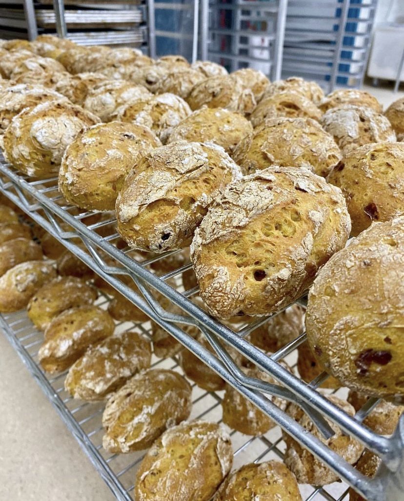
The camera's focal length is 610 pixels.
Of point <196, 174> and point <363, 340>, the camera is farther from point <196, 174>.
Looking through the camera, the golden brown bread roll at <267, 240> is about 38.9 cm away.
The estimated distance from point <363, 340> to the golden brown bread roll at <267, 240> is 8.8 cm.
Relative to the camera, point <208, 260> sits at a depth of 39.3 cm.
